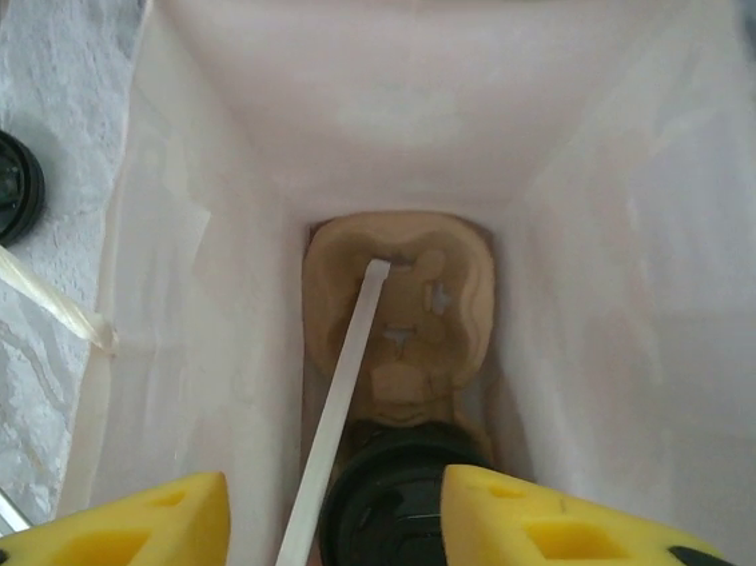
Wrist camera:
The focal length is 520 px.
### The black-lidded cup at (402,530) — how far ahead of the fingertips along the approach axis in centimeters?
8.5

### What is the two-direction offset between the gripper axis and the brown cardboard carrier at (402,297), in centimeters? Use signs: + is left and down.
(-4.6, 7.0)

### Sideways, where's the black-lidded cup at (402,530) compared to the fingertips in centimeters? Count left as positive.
-2.9

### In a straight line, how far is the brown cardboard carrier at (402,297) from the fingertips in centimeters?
24.5

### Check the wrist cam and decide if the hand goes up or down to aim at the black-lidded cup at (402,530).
down

